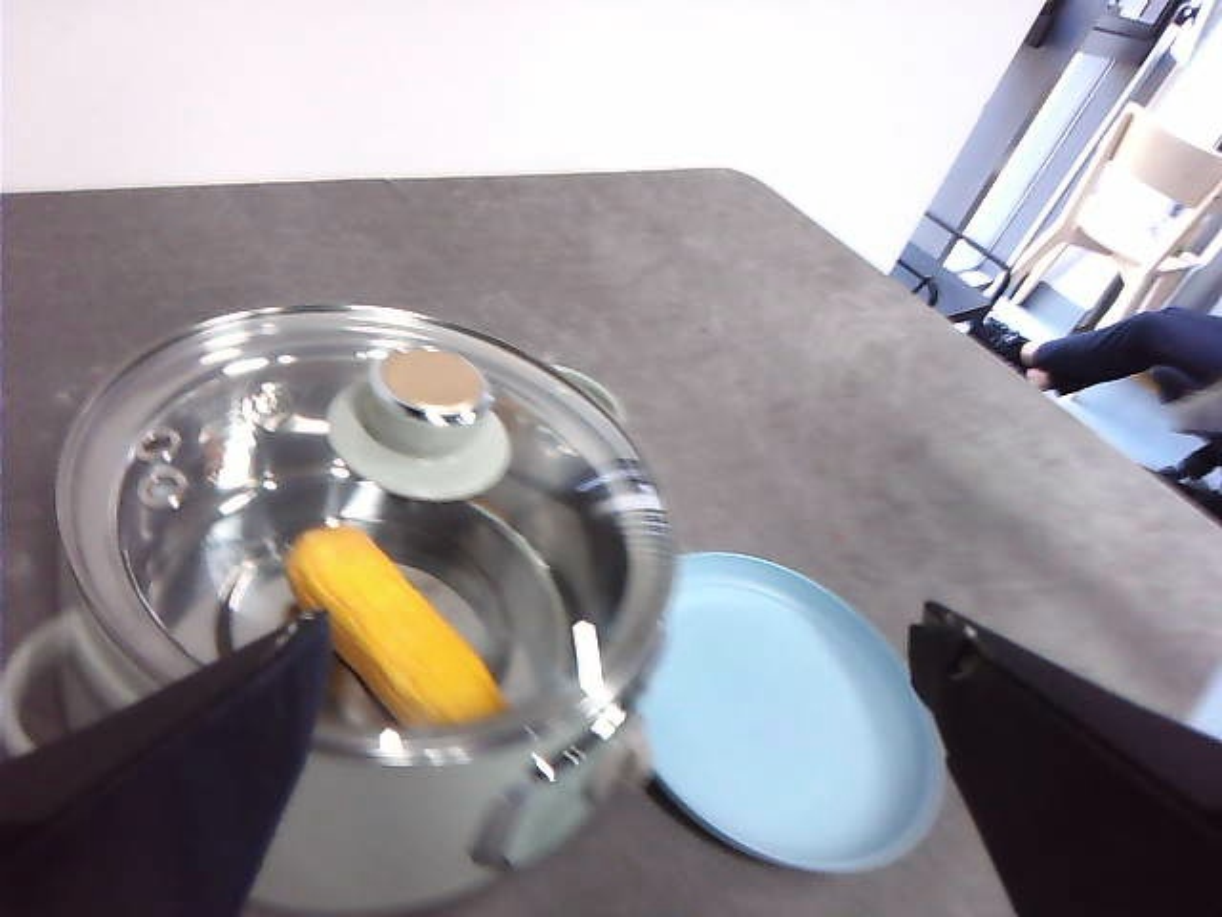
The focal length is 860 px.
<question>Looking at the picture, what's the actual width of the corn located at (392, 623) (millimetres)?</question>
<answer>About 39 mm across.</answer>
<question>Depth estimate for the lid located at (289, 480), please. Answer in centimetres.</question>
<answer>The camera is 41.6 cm from the lid located at (289, 480).</answer>
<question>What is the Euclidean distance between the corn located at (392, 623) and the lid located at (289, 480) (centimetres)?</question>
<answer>Straight line: 12.6 cm.</answer>
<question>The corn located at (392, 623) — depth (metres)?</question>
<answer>0.327 m, roughly.</answer>
